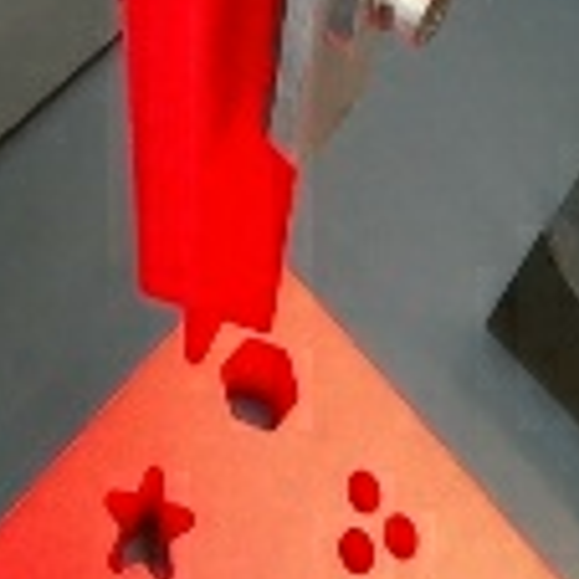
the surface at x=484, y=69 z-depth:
0.540 metres
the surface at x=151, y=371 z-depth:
0.363 metres
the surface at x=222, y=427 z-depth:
0.360 metres
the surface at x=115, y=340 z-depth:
0.420 metres
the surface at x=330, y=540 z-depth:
0.350 metres
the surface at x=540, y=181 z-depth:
0.511 metres
